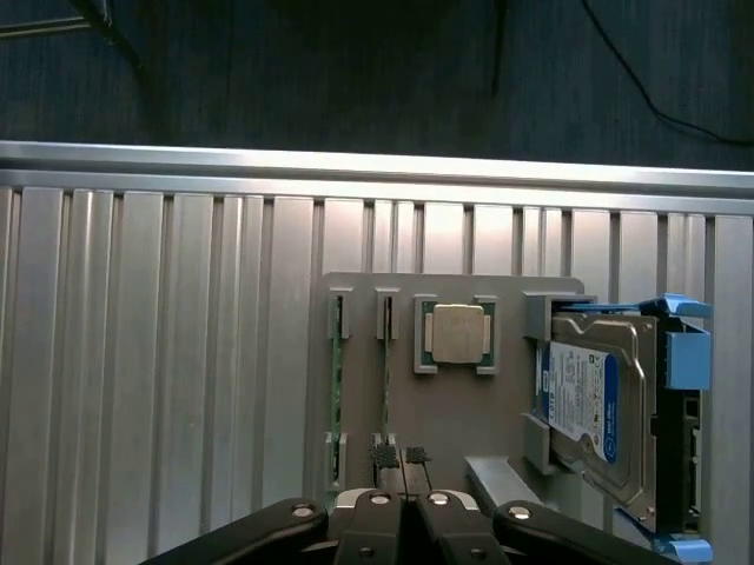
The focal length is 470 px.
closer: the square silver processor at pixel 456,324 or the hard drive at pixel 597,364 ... hard drive
